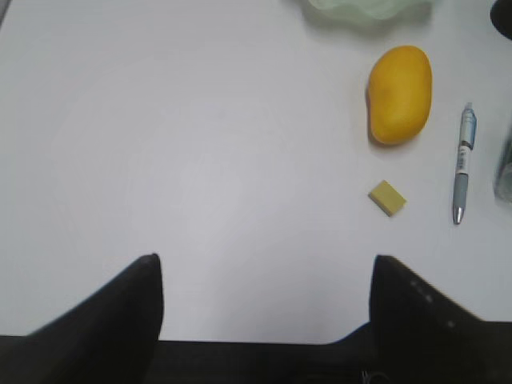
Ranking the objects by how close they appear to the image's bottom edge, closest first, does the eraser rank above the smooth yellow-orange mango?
yes
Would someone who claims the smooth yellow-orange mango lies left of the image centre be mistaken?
yes
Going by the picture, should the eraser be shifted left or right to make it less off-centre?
left
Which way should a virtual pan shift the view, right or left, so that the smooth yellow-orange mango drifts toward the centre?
right
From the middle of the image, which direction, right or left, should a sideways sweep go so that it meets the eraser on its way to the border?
right
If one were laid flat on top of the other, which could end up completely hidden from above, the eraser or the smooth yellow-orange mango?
the eraser
